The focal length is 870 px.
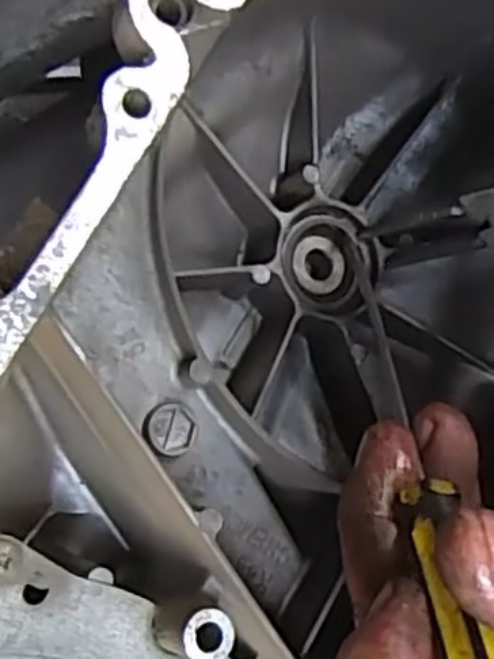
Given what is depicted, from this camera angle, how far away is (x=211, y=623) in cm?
18.9

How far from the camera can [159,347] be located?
0.216m

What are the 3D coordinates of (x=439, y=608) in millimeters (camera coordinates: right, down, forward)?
(36, 52, 162)

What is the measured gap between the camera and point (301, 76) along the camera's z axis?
282 millimetres

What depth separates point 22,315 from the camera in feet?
0.595

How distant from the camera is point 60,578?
0.193m

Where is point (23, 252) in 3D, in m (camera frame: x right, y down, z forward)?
(-0.061, -0.021, 0.236)

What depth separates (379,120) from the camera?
310mm

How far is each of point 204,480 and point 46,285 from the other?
2.66 inches

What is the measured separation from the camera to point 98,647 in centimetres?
19.4

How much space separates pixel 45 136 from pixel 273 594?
0.267 meters

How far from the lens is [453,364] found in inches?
11.64

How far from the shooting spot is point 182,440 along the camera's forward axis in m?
0.215

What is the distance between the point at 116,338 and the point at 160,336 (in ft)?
0.039

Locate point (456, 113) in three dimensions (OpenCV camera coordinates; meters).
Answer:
(0.070, -0.072, 0.304)
